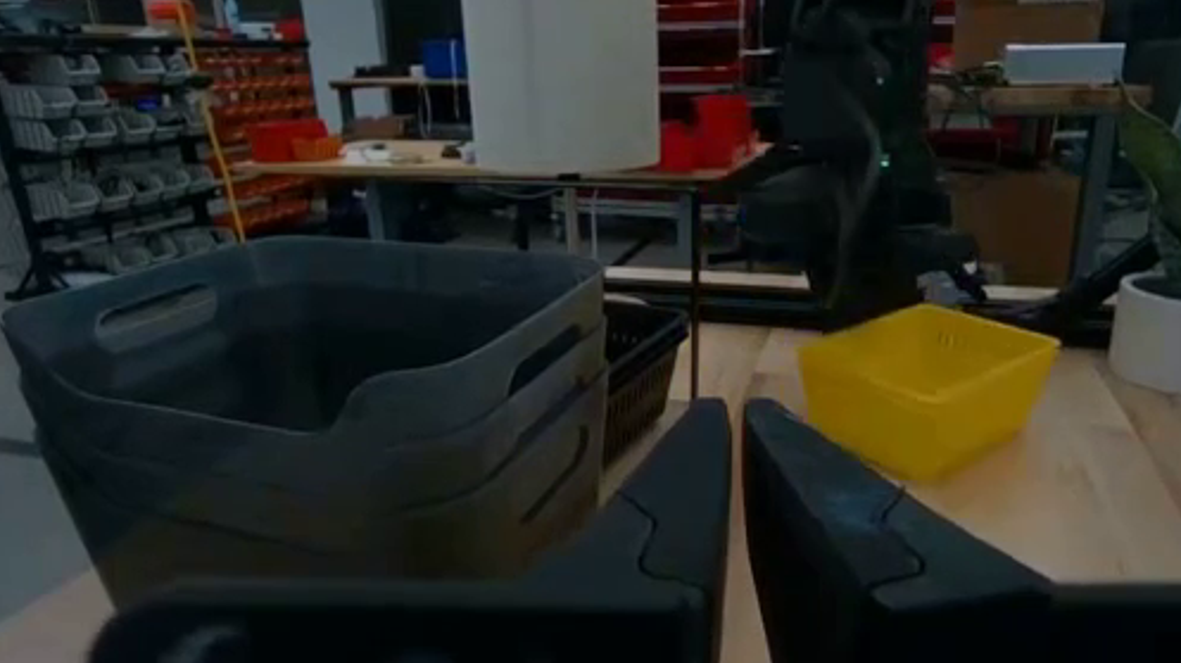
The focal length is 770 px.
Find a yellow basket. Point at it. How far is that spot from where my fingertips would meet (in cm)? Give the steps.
Where the fingertips would meet: pixel (747, 441), depth ≈ 11.0 cm
Yellow basket: pixel (937, 369), depth ≈ 59.6 cm
Forward = object depth − fingertip depth = 59.6 − 11.0 = 48.6 cm
Right of the fingertips ≈ 19.3 cm
Down from the fingertips ≈ 3.0 cm
Distance = √(forward² + right² + down²) = √(48.6² + 19.3² + 3.0²) = 52.4 cm
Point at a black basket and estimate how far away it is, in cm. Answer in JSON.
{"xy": [657, 338], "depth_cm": 45.6}
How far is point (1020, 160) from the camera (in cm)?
292.3
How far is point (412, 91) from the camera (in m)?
4.012
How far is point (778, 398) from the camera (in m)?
0.630
